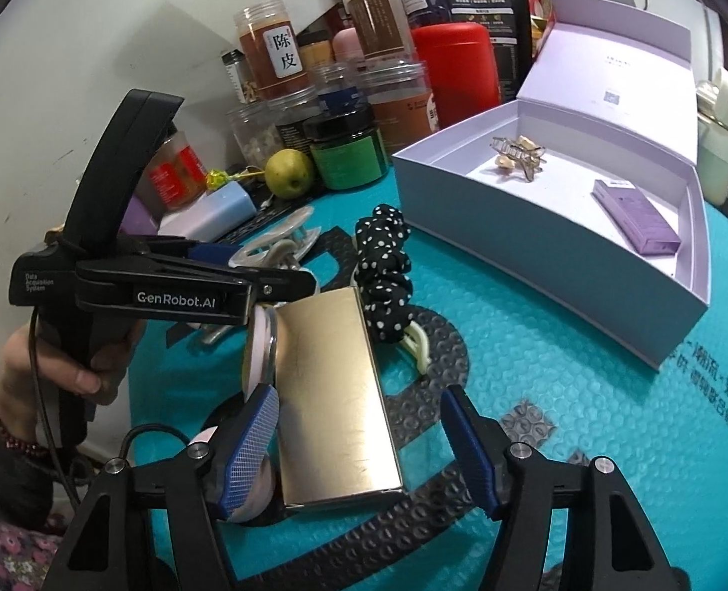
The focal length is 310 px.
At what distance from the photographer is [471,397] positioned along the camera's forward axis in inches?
5.48

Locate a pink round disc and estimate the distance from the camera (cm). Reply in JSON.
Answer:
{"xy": [256, 355], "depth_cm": 12.9}

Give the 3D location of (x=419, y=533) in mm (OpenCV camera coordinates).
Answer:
(24, 102, 102)

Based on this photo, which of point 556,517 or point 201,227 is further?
point 201,227

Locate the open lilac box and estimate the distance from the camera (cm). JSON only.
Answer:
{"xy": [541, 245], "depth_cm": 15.1}

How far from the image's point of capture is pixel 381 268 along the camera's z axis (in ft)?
0.50

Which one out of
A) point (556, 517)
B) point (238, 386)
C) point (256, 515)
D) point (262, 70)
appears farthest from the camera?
point (262, 70)

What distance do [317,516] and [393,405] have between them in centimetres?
6.8

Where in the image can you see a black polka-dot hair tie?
(384, 265)

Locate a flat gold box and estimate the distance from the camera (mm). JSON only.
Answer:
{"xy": [336, 390], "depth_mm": 125}

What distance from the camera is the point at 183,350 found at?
7.85 inches

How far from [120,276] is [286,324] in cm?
8.3

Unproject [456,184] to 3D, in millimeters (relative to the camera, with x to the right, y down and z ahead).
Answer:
(57, -68, 174)

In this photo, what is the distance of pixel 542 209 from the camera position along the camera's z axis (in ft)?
0.45

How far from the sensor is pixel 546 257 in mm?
152

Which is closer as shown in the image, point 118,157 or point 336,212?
point 118,157

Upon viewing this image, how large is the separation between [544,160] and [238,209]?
0.33m

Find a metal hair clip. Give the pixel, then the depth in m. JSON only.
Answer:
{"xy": [519, 158], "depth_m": 0.238}

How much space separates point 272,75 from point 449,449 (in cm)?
35.8

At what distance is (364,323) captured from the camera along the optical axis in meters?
0.14

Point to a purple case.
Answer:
(636, 220)

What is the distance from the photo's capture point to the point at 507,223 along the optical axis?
0.532ft

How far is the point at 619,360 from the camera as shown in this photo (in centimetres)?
12.6
